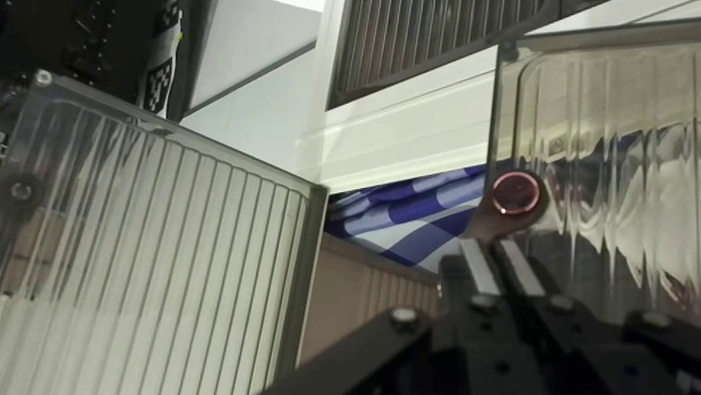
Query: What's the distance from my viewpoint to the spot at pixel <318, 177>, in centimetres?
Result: The depth is 40 centimetres.
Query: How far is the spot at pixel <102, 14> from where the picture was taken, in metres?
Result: It's roughly 1.65 metres from the lens.
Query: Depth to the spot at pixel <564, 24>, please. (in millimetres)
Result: Estimated at 268 millimetres.
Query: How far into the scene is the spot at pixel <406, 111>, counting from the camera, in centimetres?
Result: About 34 centimetres from the camera.
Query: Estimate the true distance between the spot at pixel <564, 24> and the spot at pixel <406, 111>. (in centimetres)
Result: Around 11 centimetres.
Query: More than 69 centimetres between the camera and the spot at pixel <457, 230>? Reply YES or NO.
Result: NO
